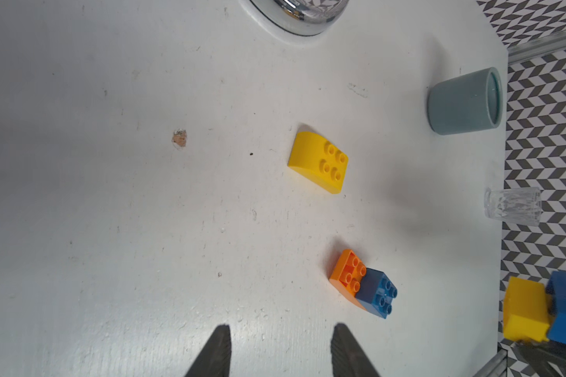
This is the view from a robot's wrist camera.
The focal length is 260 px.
Q1. If a sensor reports each object's distance from the lens in meters, which reading would be lower, the grey-blue cup or the yellow lego brick at <317, 161>?
A1. the yellow lego brick

Q2. If you swept your eyes up from the bottom edge of the picture, which of the grey-blue cup or the yellow lego brick at <317, 161> would you come to first?
A2. the yellow lego brick

Q3. If the robot kept only the left half of the image, would the grey-blue cup still be visible?
A3. no

Q4. Pulling a blind down over this picture from the top, which disappears first: the grey-blue cup or the yellow lego brick at <317, 161>?
A4. the grey-blue cup

Q5. A gripper heading camera-left to come level with the mounted blue brick at <376, 294> halts here. Which error is this, overshot or stopped short?
A5. overshot

Q6. Which direction, right or left, in the image should the grey-blue cup be carried to place it onto the yellow lego brick at <317, 161>?
A6. left

